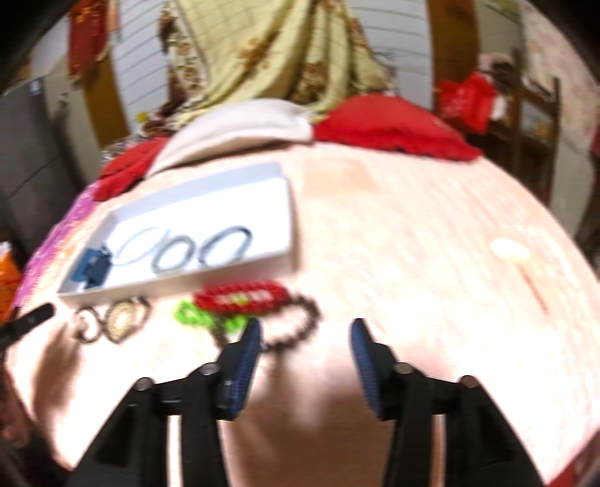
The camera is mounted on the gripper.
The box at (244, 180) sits 33.1 centimetres from the camera.
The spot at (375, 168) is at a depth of 33.6 centimetres.
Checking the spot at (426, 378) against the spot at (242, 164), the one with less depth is the spot at (426, 378).
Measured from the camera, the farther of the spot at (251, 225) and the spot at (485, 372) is the spot at (251, 225).
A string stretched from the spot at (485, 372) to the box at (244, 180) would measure 37.2 centimetres.
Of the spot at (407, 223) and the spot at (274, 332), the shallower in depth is the spot at (274, 332).
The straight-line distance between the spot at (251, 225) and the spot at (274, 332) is 14.2 centimetres.
